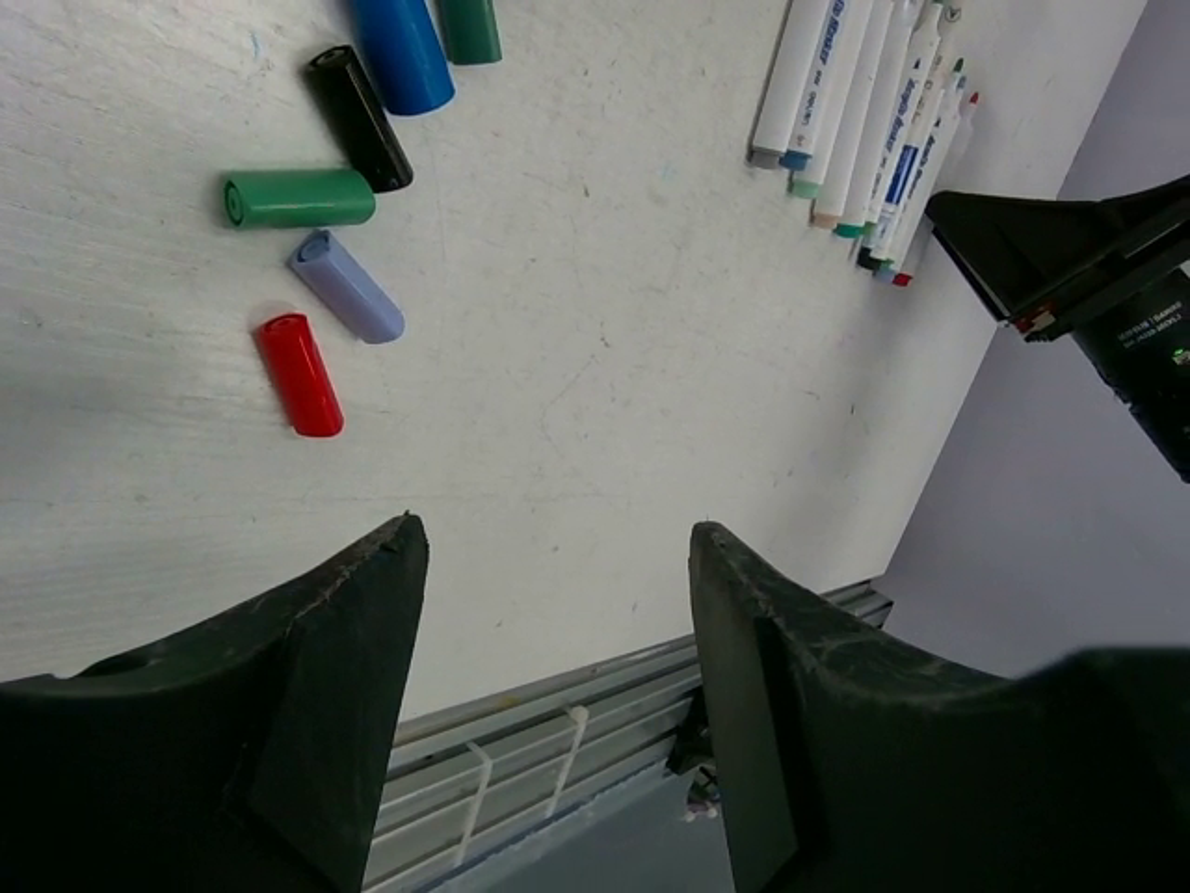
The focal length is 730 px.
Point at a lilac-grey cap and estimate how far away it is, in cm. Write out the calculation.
Position in the image: (348, 283)
Edge pixels: (302, 242), (394, 339)
Apparent size = √((394 - 302)² + (339 - 242)²) = 134 px
Actual size ≈ 3.2 cm
Distance = focal length × actual size / apparent size = 730 × 3.2 / 134 = 17.4 cm
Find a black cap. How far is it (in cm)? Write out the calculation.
Position in the image: (357, 116)
Edge pixels: (336, 133), (383, 110)
Apparent size = √((383 - 336)² + (133 - 110)²) = 52 px
Actual size ≈ 1.2 cm
Distance = focal length × actual size / apparent size = 730 × 1.2 / 52 = 16.8 cm
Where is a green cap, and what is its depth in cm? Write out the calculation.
Position in the image: (300, 198)
Edge pixels: (223, 200), (374, 196)
Apparent size = √((374 - 223)² + (200 - 196)²) = 151 px
Actual size ≈ 3.2 cm
Distance = focal length × actual size / apparent size = 730 × 3.2 / 151 = 15.5 cm
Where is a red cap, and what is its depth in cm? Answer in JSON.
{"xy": [300, 373], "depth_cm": 17.7}
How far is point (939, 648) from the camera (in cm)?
75.1
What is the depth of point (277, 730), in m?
0.08
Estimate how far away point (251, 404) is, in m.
0.18
